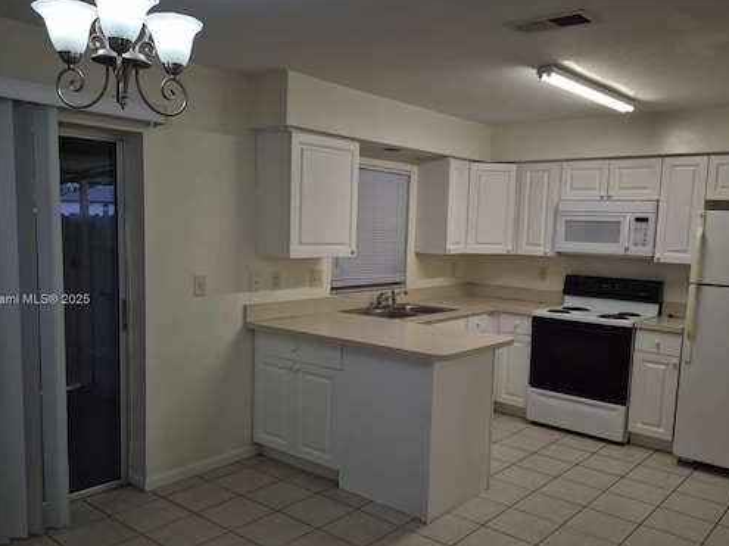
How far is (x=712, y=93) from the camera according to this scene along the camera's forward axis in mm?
3832

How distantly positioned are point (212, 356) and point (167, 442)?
544mm

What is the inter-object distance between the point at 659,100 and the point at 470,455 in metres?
2.57

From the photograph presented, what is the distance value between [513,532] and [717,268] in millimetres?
2024

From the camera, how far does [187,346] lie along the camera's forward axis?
3.64 meters

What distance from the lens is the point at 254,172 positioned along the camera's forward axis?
12.9ft

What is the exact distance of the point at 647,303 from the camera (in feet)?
15.7

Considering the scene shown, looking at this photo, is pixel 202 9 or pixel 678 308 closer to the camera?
pixel 202 9

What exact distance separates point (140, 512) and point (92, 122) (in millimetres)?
1974

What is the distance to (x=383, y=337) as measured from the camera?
348cm

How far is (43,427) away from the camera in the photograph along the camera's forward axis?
3016mm

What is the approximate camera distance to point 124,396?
3.58 meters

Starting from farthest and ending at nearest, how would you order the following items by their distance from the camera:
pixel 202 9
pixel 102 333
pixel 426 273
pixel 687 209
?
pixel 426 273
pixel 687 209
pixel 102 333
pixel 202 9

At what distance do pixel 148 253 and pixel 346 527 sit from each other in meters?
1.76

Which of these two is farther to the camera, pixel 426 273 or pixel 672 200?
pixel 426 273

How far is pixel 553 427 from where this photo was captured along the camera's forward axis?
4733 millimetres

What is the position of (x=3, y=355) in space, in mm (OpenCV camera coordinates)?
(-1606, 369, 2840)

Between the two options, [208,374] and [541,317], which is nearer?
[208,374]

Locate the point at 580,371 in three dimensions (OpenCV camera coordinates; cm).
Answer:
(156, 71, 454)

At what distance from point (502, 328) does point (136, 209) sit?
2.97 meters

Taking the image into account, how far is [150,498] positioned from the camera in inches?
135

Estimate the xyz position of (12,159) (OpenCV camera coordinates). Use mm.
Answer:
(-1523, -489, 2798)

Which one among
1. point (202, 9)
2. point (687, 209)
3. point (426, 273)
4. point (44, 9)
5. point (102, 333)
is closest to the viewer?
point (44, 9)
